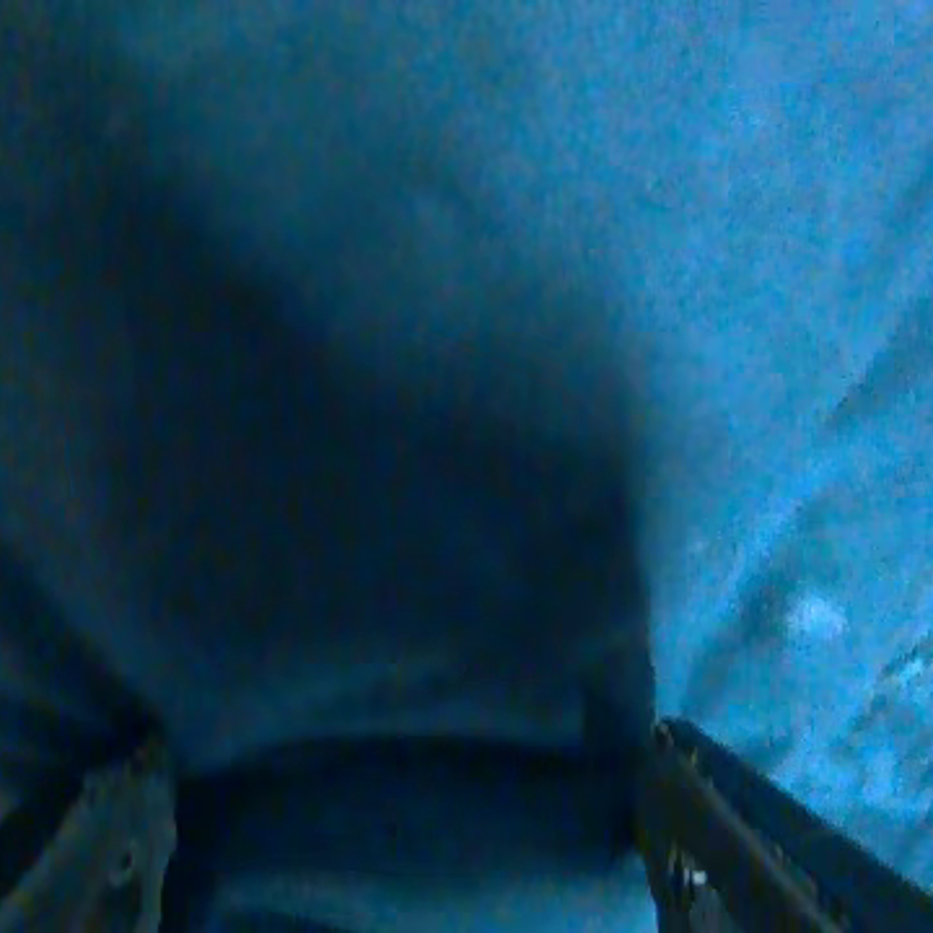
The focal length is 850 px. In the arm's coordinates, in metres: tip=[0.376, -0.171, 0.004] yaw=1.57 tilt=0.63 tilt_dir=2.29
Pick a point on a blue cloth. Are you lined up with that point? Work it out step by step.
Blue cloth: pixel (423, 390)
Where the gripper would land if lowered vertically: (357, 739)
Error right in the image ≈ 0.008 m
Error up in the image ≈ 0.043 m
Image right, in the arm's axes = (cos(yaw), sin(yaw)) = (cos(1.57), sin(1.57)) = (0.001, 1.000)
Image up, in the arm's axes = (-sin(yaw), cos(yaw)) = (-1.000, 0.001)
Move = error right · image right + error up · image up = 0.008 · (0.001, 1.000) + 0.043 · (-1.000, 0.001) = (-0.043, 0.008) m
Target = tip + move = (0.376, -0.171) + (-0.043, 0.008) = (0.333, -0.163) m
Length of the move = √((-0.043)² + 0.008²) = 0.044 m
Lined up (within 0.02 m)? 0.044 ≥ 0.02, so no
